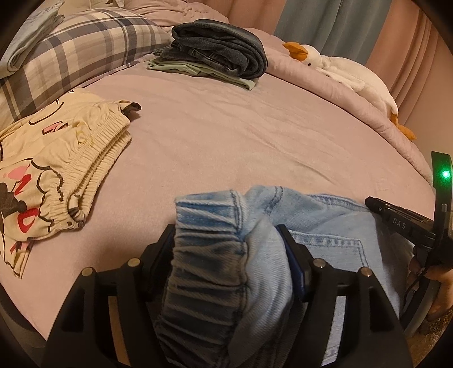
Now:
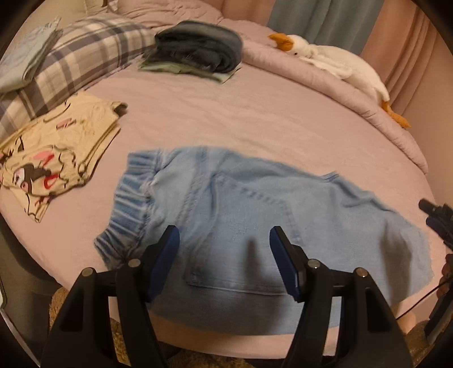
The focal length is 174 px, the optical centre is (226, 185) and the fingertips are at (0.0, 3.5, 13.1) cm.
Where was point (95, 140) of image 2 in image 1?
[94, 156]
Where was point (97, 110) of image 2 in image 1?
[98, 110]
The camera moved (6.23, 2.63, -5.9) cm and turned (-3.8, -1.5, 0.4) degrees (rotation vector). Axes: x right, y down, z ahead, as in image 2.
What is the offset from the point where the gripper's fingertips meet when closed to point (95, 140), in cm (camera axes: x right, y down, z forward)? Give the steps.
Match in image 1: (94, 156)
Lens distortion: too large to triangulate
Depth ≈ 17.3 cm
Right of the camera ≈ -17.0 cm
Down from the camera ≈ -5.8 cm
From the fingertips = (right, down, depth) - fingertips = (-17.0, -5.8, 17.3) - (0.0, 3.5, 13.1) = (-17.0, -9.3, 4.2) cm
Between the fingers? no
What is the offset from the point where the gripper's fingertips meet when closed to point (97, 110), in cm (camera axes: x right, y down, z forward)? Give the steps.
Match in image 1: (98, 110)
Lens distortion: too large to triangulate
Depth ≈ 17.8 cm
Right of the camera ≈ -18.1 cm
Down from the camera ≈ -10.4 cm
From the fingertips = (right, down, depth) - fingertips = (-18.1, -10.4, 17.8) - (0.0, 3.5, 13.1) = (-18.1, -13.9, 4.7) cm
Between the fingers? no
